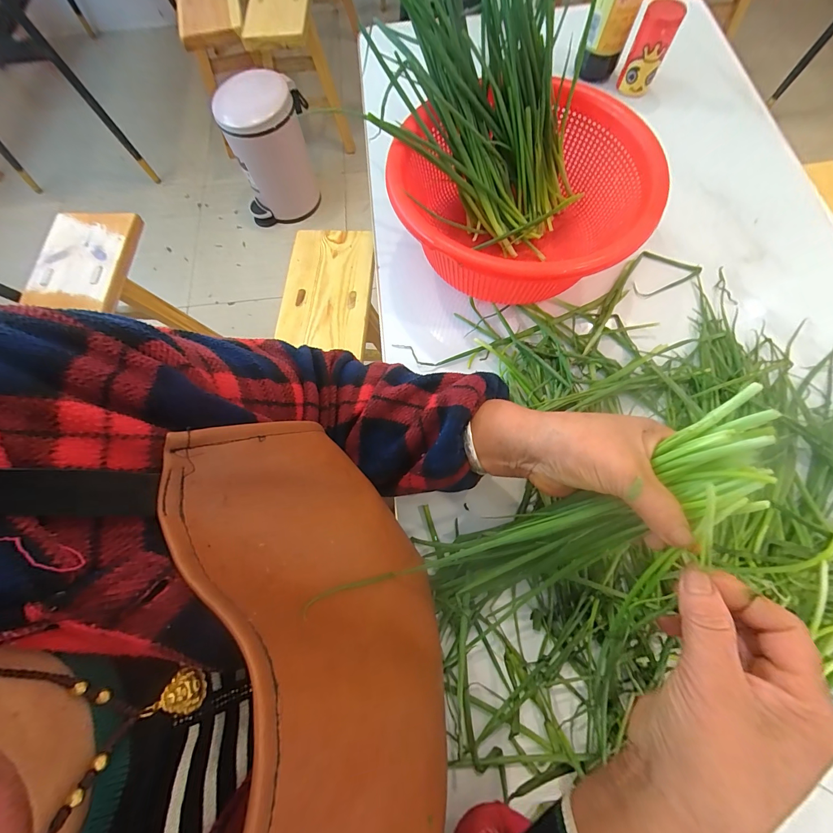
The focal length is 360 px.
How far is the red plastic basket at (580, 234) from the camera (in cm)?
40.9
